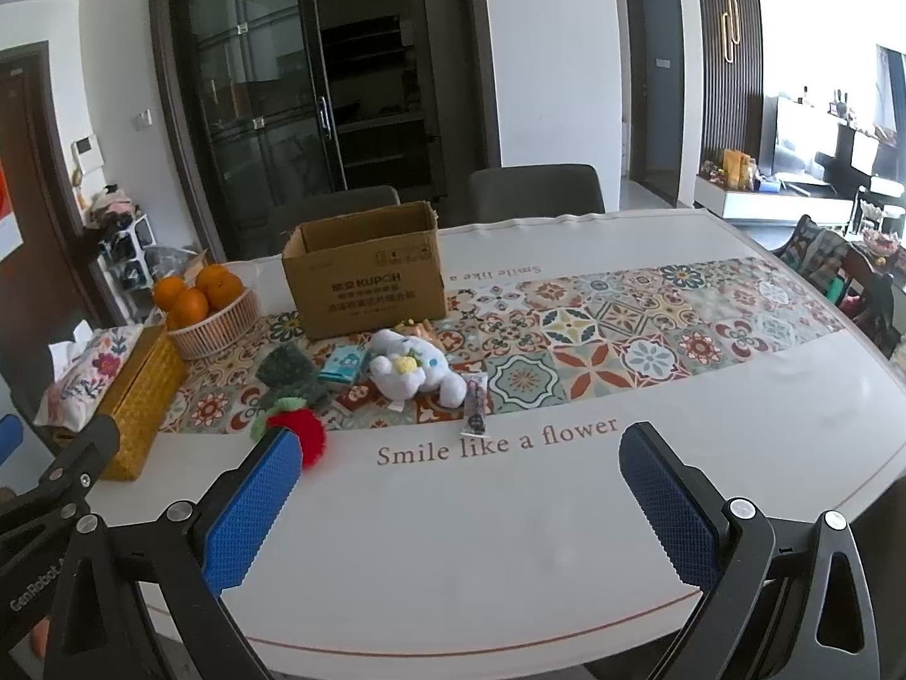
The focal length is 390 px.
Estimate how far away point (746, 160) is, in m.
2.010
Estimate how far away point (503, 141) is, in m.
1.572
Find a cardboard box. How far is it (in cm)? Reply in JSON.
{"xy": [367, 269], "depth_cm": 54.1}
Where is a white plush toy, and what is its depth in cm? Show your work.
Location: (406, 366)
Opposite edges: (370, 362), (459, 375)
Apparent size = sqrt((459 - 370)^2 + (375 - 362)^2) = 90 px
Real size: about 10.9 cm
Distance from the camera = focal length * real size / apparent size = 390 * 10.9 / 90 = 47.2 cm
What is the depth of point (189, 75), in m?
1.278
